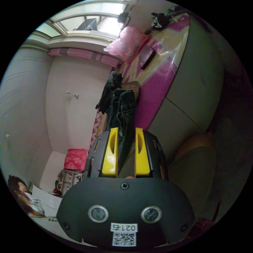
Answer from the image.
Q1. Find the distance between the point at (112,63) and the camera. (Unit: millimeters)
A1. 1285 mm

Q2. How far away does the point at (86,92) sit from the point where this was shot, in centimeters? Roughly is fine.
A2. 177 cm

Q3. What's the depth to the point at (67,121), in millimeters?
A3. 2046 mm

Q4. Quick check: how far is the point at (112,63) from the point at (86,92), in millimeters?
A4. 1041 mm

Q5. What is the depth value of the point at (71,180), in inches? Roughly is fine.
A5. 75 in

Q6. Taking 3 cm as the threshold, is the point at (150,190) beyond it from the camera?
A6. yep

